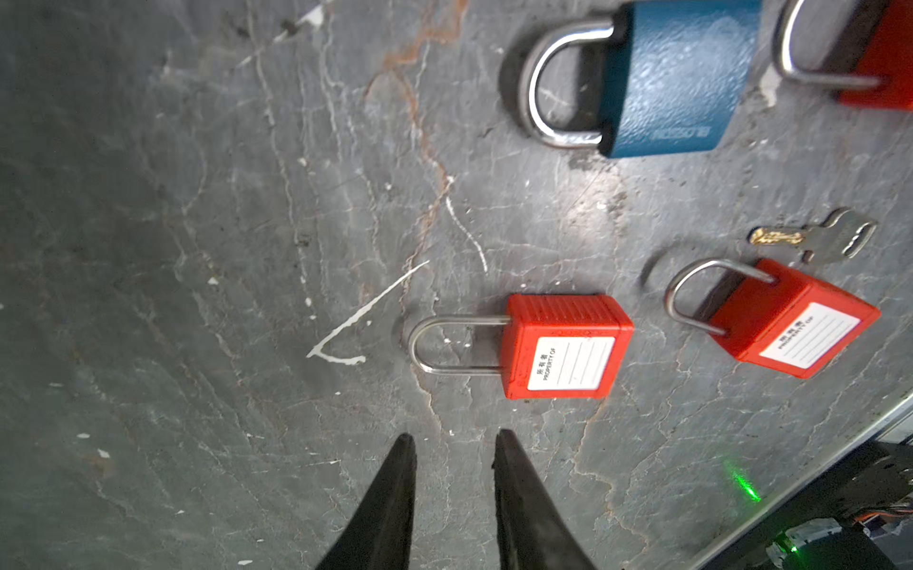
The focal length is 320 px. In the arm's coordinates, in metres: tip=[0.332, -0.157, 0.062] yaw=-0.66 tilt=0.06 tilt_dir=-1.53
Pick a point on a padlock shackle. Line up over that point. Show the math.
Padlock shackle: pixel (448, 319)
Spot straight below the gripper: (447, 329)
Error right in the picture: about 0.001 m
Error up in the picture: about 0.007 m
Picture right, in the arm's axes = (cos(yaw), sin(yaw)) = (cos(-0.66), sin(-0.66)) = (0.790, -0.613)
Picture up, in the arm's axes = (-sin(yaw), cos(yaw)) = (0.613, 0.790)
Move = error right * picture right + error up * picture up = 0.001 * (0.790, -0.613) + 0.007 * (0.613, 0.790) = (0.005, 0.005) m
Target = tip + move = (0.332, -0.157) + (0.005, 0.005) = (0.337, -0.152) m
Distance to move = sqrt(0.005^2 + 0.005^2) = 0.007 m
Lined up to begin with (within 0.02 m)? 0.007 < 0.02, so yes
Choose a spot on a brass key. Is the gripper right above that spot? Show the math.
Brass key: pixel (829, 242)
Spot straight below the gripper: (447, 329)
Error right in the picture: about 0.158 m
Error up in the picture: about 0.034 m
Picture right, in the arm's axes = (cos(yaw), sin(yaw)) = (cos(-0.66), sin(-0.66)) = (0.790, -0.613)
Picture up, in the arm's axes = (-sin(yaw), cos(yaw)) = (0.613, 0.790)
Move = error right * picture right + error up * picture up = 0.158 * (0.790, -0.613) + 0.034 * (0.613, 0.790) = (0.146, -0.070) m
Target = tip + move = (0.332, -0.157) + (0.146, -0.070) = (0.478, -0.227) m
Distance to move = sqrt(0.146^2 + (-0.070)^2) = 0.162 m
Lined up (within 0.02 m)? 0.162 >= 0.02, so no
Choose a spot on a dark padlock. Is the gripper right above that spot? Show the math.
Dark padlock: pixel (680, 46)
Spot straight below the gripper: (447, 329)
Error right in the picture: about 0.064 m
Error up in the picture: about 0.097 m
Picture right, in the arm's axes = (cos(yaw), sin(yaw)) = (cos(-0.66), sin(-0.66)) = (0.790, -0.613)
Picture up, in the arm's axes = (-sin(yaw), cos(yaw)) = (0.613, 0.790)
Move = error right * picture right + error up * picture up = 0.064 * (0.790, -0.613) + 0.097 * (0.613, 0.790) = (0.110, 0.037) m
Target = tip + move = (0.332, -0.157) + (0.110, 0.037) = (0.442, -0.120) m
Distance to move = sqrt(0.110^2 + 0.037^2) = 0.116 m
Lined up (within 0.02 m)? 0.116 >= 0.02, so no
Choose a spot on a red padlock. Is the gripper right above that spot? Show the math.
Red padlock: pixel (787, 319)
Spot straight below the gripper: (447, 329)
Error right in the picture: about 0.133 m
Error up in the picture: about 0.012 m
Picture right, in the arm's axes = (cos(yaw), sin(yaw)) = (cos(-0.66), sin(-0.66)) = (0.790, -0.613)
Picture up, in the arm's axes = (-sin(yaw), cos(yaw)) = (0.613, 0.790)
Move = error right * picture right + error up * picture up = 0.133 * (0.790, -0.613) + 0.012 * (0.613, 0.790) = (0.112, -0.072) m
Target = tip + move = (0.332, -0.157) + (0.112, -0.072) = (0.444, -0.229) m
Distance to move = sqrt(0.112^2 + (-0.072)^2) = 0.133 m
Lined up (within 0.02 m)? 0.133 >= 0.02, so no
